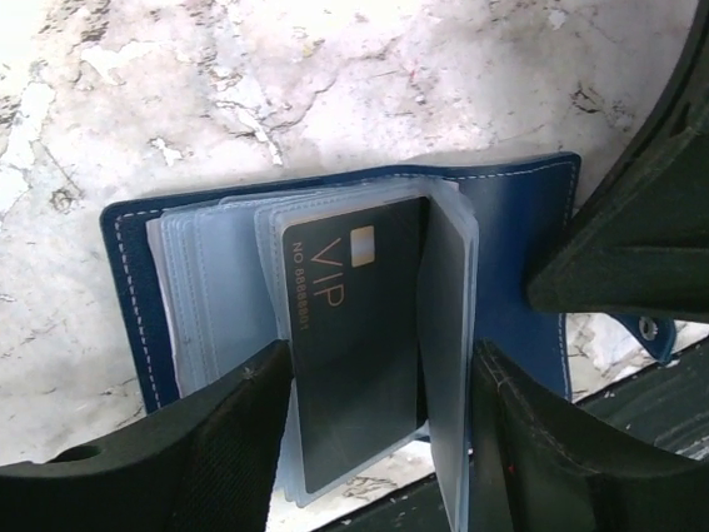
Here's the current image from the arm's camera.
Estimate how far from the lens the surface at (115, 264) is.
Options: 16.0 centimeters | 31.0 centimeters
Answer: 16.0 centimeters
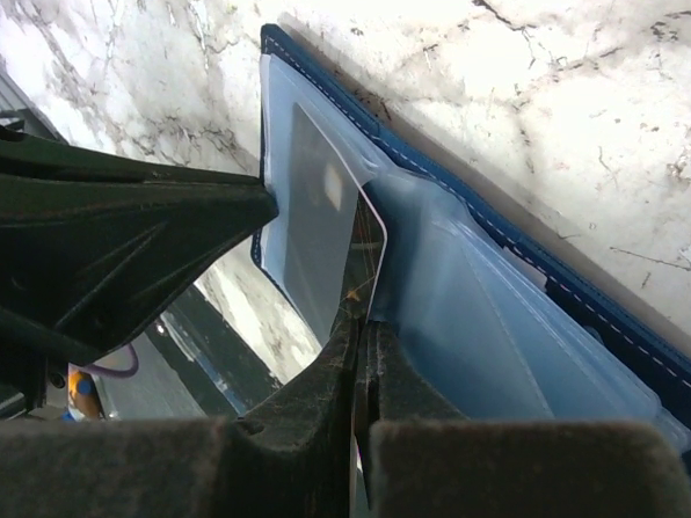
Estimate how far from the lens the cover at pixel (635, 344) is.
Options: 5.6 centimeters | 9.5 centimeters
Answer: 9.5 centimeters
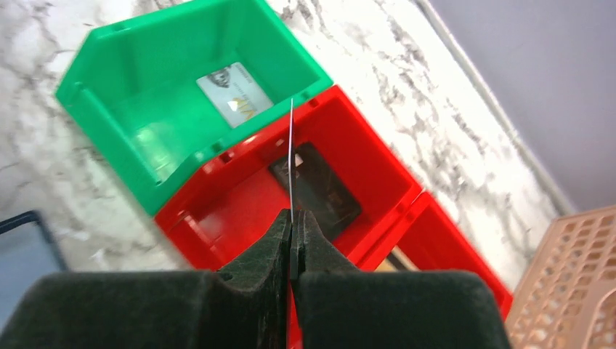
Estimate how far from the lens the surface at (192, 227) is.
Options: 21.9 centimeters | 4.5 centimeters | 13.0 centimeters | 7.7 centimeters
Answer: 21.9 centimeters
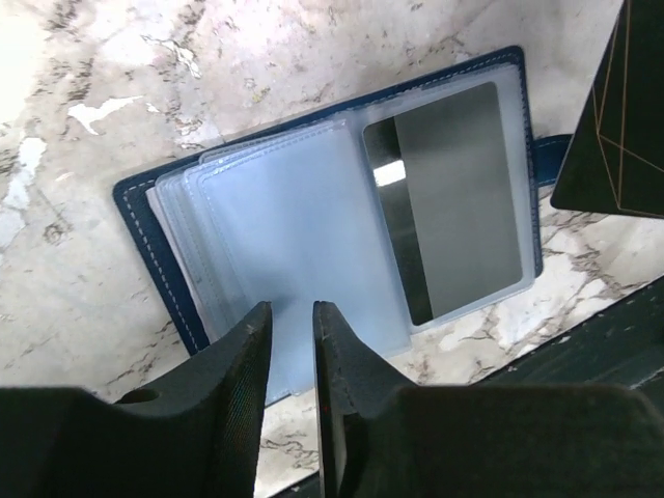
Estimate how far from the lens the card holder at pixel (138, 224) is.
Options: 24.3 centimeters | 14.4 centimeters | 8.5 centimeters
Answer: 14.4 centimeters
